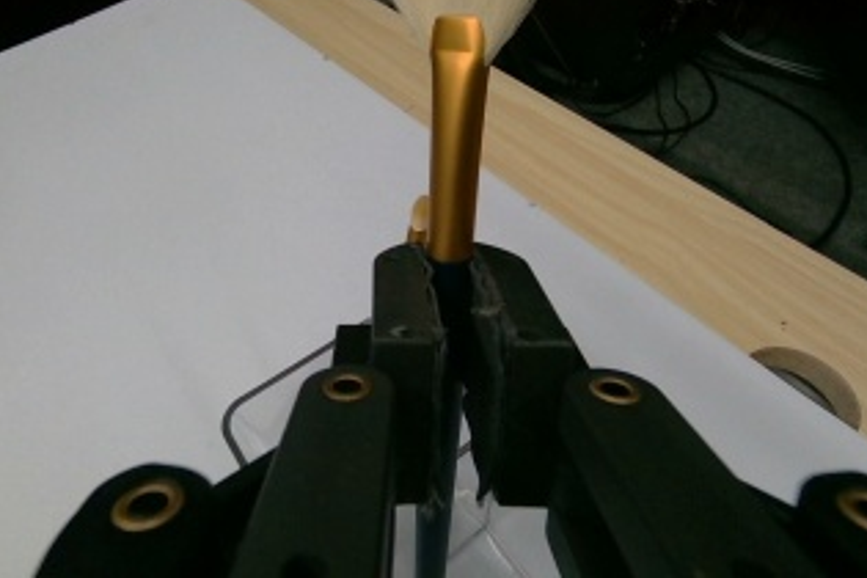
length of the gold ferrule at (455, 42): 3.6cm
